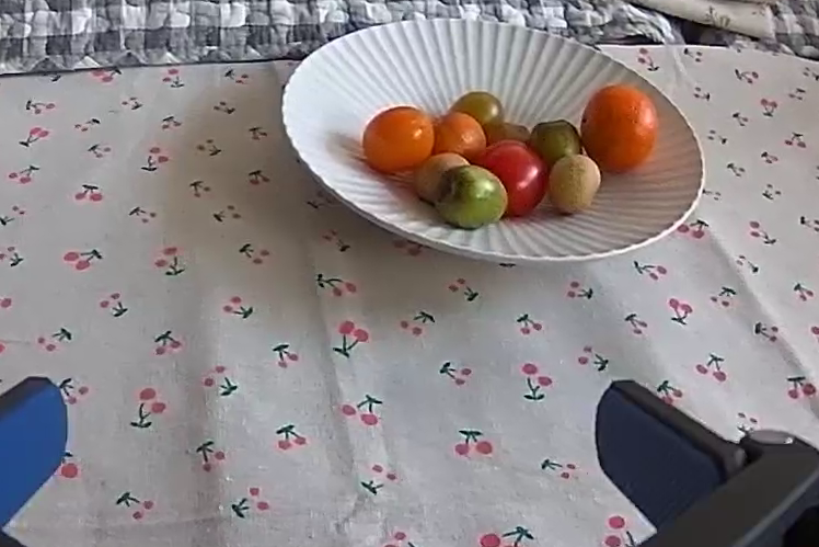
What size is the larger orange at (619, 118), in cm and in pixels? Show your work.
Physical size ~ 4.3 cm
Endpoints: (619, 84), (619, 171)
Size in pixels = 171 - 84 = 87 px
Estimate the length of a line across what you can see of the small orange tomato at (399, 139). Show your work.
Physical size ~ 3.4 cm
Endpoints: (361, 139), (434, 139)
Size in pixels = 434 - 361 = 73 px
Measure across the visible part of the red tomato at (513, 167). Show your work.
Physical size ~ 3.5 cm
Endpoints: (498, 142), (536, 205)
Size in pixels = sqrt((536 - 498)**2 + (205 - 142)**2) = 74 px
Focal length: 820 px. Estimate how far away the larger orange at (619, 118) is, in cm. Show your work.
Depth = focal length * physical size / size in pixels = 820 * 4.3 / 87 = 40.5 cm
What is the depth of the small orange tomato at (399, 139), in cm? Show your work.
Depth = focal length * physical size / size in pixels = 820 * 3.4 / 73 = 38.2 cm
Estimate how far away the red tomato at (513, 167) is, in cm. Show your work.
Depth = focal length * physical size / size in pixels = 820 * 3.5 / 74 = 38.8 cm
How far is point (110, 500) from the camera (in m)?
0.267
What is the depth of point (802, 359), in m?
0.327
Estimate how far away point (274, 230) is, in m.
0.383
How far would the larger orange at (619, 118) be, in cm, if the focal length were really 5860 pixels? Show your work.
Depth = focal length * physical size / size in pixels = 5860 * 4.3 / 87 = 289.6 cm
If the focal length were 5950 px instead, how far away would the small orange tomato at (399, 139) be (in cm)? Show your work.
Depth = focal length * physical size / size in pixels = 5950 * 3.4 / 73 = 277.1 cm
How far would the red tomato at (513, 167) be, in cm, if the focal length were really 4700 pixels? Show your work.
Depth = focal length * physical size / size in pixels = 4700 * 3.5 / 74 = 222.3 cm
